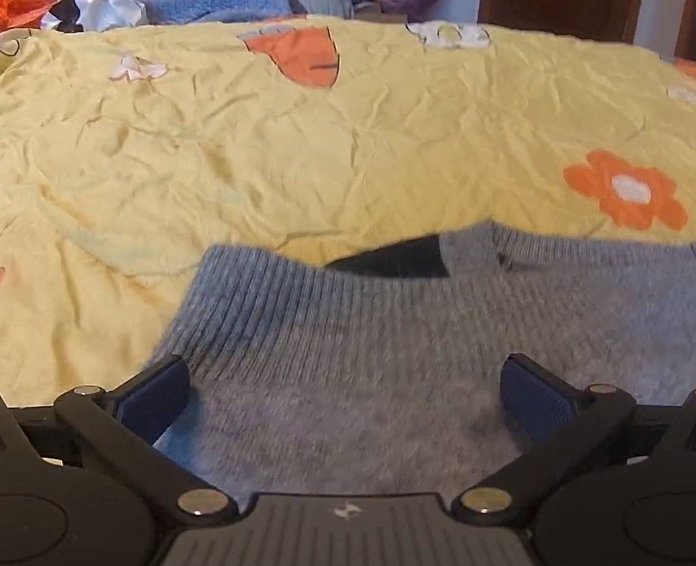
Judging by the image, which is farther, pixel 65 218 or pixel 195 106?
pixel 195 106

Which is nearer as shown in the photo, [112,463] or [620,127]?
[112,463]

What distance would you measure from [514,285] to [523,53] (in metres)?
0.39

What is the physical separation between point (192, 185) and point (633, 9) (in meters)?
2.71

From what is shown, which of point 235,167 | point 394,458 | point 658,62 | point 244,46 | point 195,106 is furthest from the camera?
point 658,62

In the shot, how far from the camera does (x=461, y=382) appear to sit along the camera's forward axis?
0.523 feet

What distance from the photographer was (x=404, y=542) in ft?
0.18

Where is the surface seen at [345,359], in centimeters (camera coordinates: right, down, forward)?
(-0.1, 2.6, 16.6)

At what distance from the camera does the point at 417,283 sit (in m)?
0.21

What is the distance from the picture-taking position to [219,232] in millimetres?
247

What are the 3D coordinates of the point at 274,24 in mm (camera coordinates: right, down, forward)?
(-90, -311, 522)

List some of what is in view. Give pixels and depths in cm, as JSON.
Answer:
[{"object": "grey knit sweater", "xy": [482, 362], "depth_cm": 16.8}, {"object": "yellow bedsheet", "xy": [222, 148], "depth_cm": 31.4}]

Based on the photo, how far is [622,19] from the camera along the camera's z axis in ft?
6.57

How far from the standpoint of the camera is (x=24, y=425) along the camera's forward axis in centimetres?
8.0

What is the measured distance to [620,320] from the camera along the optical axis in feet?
0.62

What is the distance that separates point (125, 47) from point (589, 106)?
497 millimetres

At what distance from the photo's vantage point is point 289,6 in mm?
681

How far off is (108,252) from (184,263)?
46mm
